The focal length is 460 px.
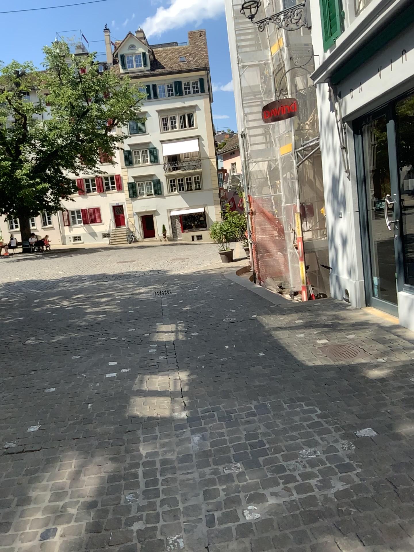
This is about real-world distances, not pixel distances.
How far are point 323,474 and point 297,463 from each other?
17 centimetres

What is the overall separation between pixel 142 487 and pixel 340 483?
106 centimetres

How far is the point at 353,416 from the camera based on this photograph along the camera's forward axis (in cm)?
306

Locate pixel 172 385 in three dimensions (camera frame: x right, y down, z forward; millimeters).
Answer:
(-313, 990, 4109)

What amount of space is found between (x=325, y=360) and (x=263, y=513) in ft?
7.29

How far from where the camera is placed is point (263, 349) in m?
4.87

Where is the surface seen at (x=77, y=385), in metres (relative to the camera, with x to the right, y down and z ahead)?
(-1.21, 1.04, 4.32)

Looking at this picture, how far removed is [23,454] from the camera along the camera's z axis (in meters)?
3.04

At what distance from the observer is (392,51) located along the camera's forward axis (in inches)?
177

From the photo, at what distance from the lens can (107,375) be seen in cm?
455

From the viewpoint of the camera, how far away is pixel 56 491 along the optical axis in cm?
257

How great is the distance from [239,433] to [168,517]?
883mm

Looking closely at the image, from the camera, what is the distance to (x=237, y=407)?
11.4 feet

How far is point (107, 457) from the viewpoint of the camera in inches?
115

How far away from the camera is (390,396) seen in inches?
129

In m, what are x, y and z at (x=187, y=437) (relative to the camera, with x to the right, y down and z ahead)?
(-0.13, 1.09, 3.08)
